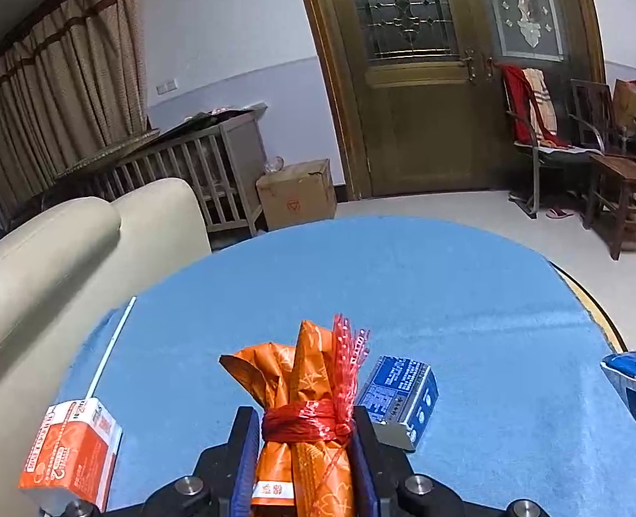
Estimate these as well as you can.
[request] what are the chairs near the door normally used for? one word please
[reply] sitting
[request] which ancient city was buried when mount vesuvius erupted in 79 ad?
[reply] pompeii, along with herculaneum
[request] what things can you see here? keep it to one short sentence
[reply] a table, a wrapped packet, cartons, a cream seat, a cardboard box, curtains, a door and chairs.
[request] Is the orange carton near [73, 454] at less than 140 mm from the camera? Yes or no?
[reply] no
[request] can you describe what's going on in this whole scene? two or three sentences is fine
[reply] a dark gripper is holding a shiny orange packet tied with red ribbon over a round table with a blue cloth. there are small drink-style cartons on the table, and a cream leather seat sits to the left. behind it you can see a big door, a slatted wooden crib-like frame, a cardboard box and some chairs.
